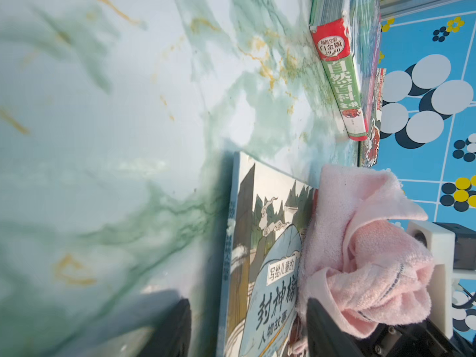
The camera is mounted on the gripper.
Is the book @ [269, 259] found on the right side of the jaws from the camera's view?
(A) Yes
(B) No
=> A
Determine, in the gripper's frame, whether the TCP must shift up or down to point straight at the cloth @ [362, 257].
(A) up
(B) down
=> B
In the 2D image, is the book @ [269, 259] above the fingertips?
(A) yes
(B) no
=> A
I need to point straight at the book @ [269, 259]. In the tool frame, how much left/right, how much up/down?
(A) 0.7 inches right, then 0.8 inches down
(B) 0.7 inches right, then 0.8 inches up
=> A
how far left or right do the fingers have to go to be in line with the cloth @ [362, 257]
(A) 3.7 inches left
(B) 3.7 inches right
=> B
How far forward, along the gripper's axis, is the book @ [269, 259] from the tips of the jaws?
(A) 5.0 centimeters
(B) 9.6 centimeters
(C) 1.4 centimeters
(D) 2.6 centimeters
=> A
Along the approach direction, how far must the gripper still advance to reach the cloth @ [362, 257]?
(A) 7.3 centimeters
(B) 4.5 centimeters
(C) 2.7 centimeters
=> A
